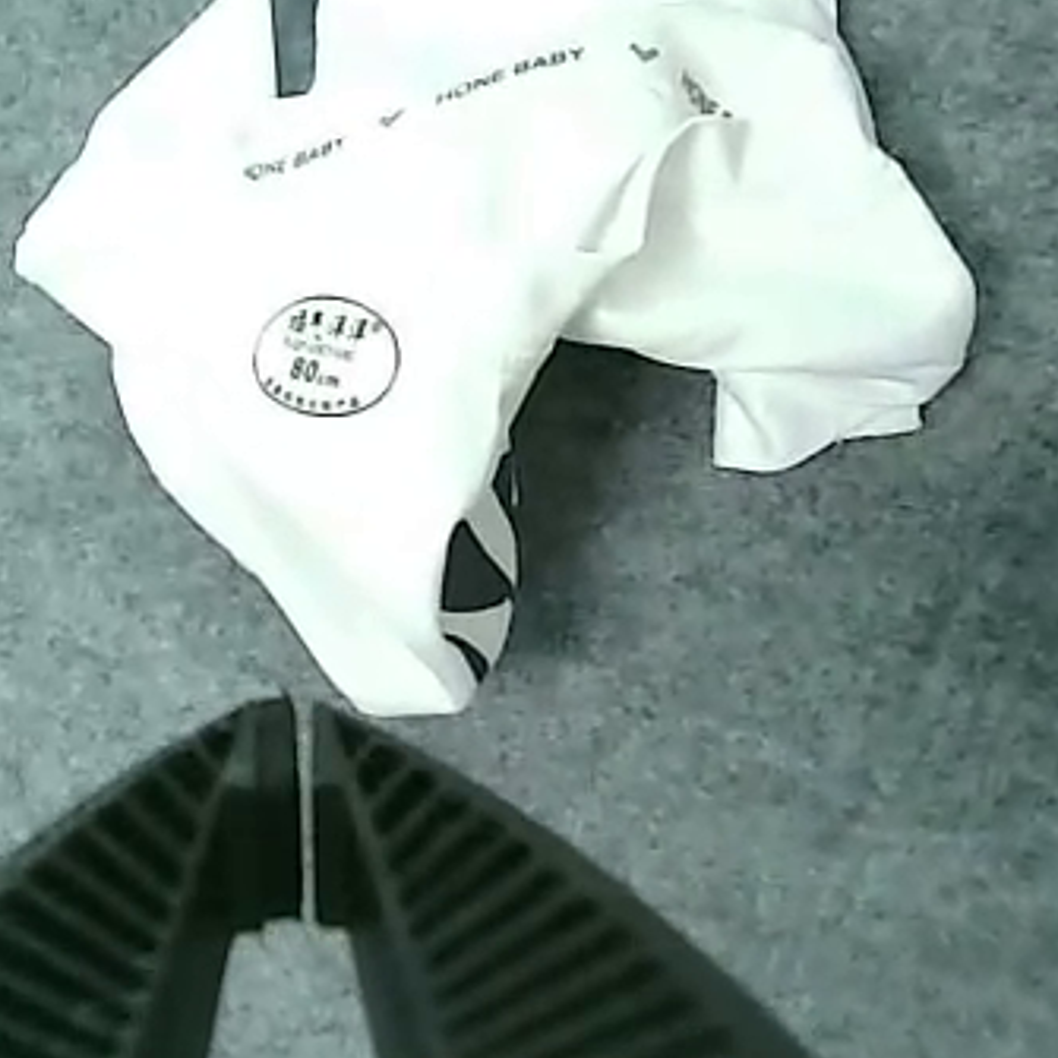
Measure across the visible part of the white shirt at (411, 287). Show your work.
True size: about 17.0 cm
Edges: (143, 453), (840, 25)
Size in pixels = sqrt((840 - 143)^2 + (453 - 25)^2) = 818 px
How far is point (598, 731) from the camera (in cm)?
30.0
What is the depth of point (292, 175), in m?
0.276
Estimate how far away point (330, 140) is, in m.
0.275
